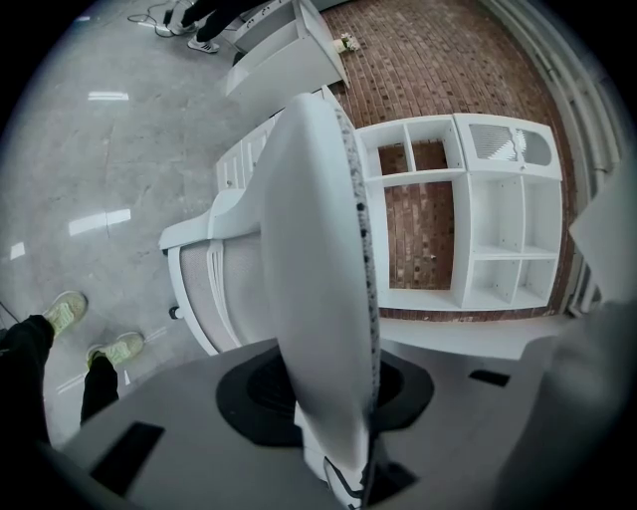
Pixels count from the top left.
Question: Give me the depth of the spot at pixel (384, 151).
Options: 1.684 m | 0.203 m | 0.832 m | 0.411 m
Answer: 0.832 m

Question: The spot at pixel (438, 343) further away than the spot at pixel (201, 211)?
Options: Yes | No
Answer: Yes

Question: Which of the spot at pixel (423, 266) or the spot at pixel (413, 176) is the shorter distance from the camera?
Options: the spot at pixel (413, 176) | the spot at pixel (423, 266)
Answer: the spot at pixel (413, 176)

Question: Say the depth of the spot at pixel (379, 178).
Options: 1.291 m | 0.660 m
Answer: 0.660 m

